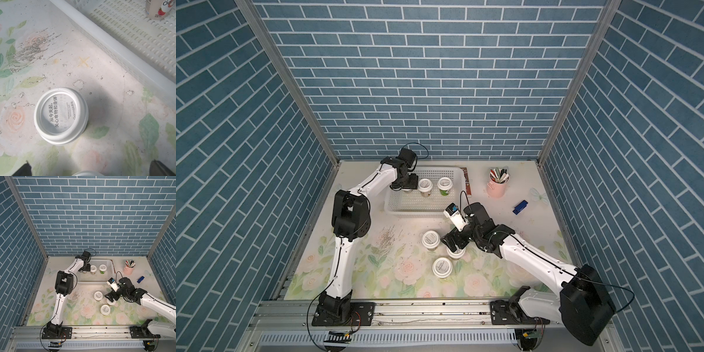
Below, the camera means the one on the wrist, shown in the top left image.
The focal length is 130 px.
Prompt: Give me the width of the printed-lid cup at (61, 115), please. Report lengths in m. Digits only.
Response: 0.07

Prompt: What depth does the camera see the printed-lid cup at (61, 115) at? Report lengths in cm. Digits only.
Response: 17

